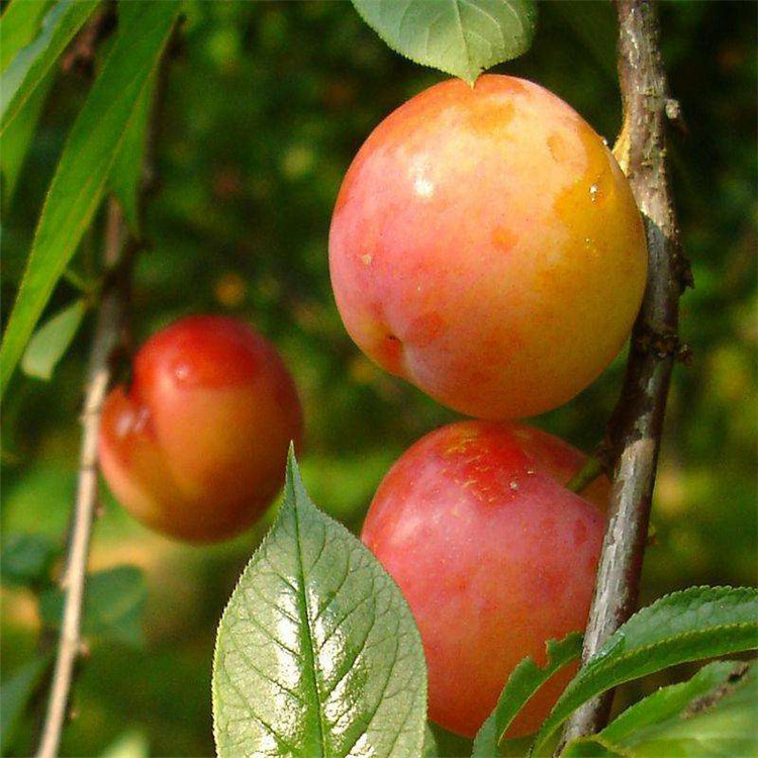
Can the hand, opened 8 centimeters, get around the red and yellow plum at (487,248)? yes
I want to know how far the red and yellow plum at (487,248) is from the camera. roughly 23.1 centimeters
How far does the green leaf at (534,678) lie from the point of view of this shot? roughly 21.2 centimeters
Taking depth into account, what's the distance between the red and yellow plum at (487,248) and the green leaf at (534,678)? roughly 5.8 centimeters
